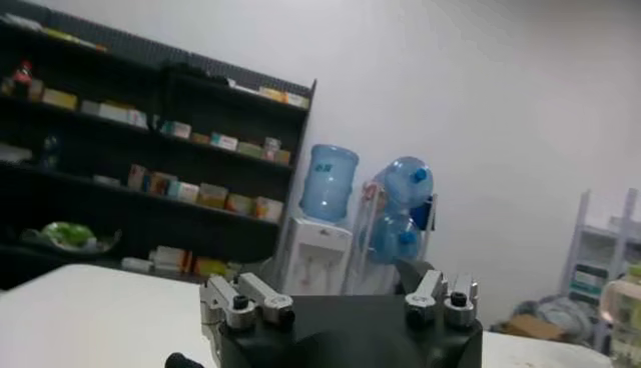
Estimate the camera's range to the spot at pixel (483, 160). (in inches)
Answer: approximately 89.4in
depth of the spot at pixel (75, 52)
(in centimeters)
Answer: approximately 163.8cm
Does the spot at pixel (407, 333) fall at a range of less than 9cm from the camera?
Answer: no
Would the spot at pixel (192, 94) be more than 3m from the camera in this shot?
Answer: no
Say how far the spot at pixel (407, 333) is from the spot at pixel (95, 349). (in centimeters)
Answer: approximately 37.2cm
